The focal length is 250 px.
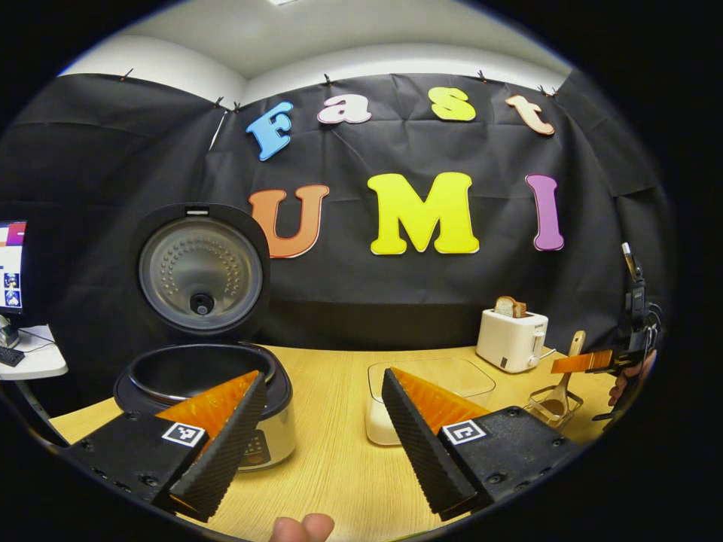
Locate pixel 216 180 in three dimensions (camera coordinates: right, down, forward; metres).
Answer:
(-0.596, -0.444, 0.803)

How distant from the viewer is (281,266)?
29.40 inches

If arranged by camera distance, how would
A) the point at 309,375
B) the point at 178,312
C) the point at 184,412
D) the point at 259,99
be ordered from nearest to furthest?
1. the point at 184,412
2. the point at 178,312
3. the point at 309,375
4. the point at 259,99

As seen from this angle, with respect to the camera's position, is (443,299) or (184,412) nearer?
(184,412)

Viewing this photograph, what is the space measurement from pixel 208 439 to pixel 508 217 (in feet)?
2.60

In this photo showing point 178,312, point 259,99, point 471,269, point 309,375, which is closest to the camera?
point 178,312

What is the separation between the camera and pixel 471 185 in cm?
62.7

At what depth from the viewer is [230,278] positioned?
30.7 centimetres

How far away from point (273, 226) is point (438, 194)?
1.808 ft

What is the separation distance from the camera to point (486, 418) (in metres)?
0.07

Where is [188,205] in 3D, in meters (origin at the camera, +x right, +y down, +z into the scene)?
(-0.211, -0.096, 0.228)

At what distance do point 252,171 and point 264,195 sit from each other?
0.537ft

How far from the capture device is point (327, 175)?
75.1 cm

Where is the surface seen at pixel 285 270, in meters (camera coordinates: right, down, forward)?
(-0.243, -0.001, 0.741)

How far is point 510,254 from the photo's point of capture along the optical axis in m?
0.61

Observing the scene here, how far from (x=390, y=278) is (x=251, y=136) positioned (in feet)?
2.98

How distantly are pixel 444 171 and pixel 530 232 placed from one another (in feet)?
1.11

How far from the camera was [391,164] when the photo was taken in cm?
68.1

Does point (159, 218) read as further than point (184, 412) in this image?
Yes

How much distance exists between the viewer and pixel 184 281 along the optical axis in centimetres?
27.0

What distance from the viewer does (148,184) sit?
575mm

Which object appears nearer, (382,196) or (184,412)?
(184,412)

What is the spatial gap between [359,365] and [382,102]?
1020 mm
